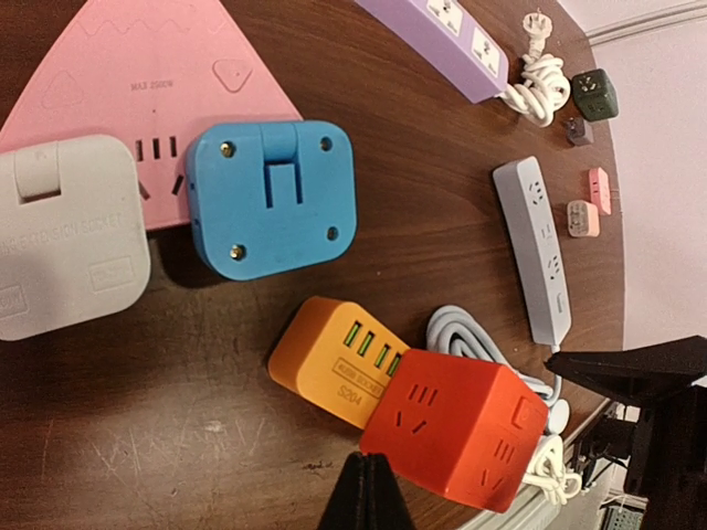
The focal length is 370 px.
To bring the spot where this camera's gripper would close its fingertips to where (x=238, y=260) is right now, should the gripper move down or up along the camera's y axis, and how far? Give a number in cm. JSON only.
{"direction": "up", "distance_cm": 5.8}

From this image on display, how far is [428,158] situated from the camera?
24.5 cm

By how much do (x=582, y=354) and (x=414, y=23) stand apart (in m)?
0.232

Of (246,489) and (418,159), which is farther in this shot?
(418,159)

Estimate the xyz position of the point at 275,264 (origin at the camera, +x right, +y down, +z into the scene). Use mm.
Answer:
(-32, -4, 135)

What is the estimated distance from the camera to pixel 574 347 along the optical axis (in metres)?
0.410

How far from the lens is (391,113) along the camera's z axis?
22.6 centimetres

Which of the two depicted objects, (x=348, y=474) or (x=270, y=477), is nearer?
(x=348, y=474)

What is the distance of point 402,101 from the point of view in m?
0.233

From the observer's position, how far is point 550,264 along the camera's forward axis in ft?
0.984

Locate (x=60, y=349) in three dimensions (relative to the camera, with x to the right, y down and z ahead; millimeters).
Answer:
(-125, 31, 116)

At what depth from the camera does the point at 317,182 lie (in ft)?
0.458

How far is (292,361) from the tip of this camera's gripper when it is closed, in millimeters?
75

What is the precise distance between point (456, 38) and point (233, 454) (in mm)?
297

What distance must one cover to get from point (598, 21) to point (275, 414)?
34.32 inches

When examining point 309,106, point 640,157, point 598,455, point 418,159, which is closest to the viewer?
point 309,106

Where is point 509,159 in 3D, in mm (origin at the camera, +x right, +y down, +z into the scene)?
(135, -107, 314)

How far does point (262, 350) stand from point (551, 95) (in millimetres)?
330

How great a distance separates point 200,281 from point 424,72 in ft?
0.704

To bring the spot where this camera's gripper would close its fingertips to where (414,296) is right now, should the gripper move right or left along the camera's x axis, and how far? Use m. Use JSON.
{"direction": "right", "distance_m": 0.032}

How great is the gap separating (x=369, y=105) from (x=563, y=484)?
43.7 cm

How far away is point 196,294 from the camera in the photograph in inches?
6.09

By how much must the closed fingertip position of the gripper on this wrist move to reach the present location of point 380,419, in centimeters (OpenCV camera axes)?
(0.7, 1.5, 7.5)

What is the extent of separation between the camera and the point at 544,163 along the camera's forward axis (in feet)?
1.181

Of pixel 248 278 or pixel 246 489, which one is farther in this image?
pixel 246 489

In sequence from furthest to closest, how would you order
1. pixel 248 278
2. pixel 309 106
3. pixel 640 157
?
pixel 640 157, pixel 309 106, pixel 248 278

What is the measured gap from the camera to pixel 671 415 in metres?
0.142
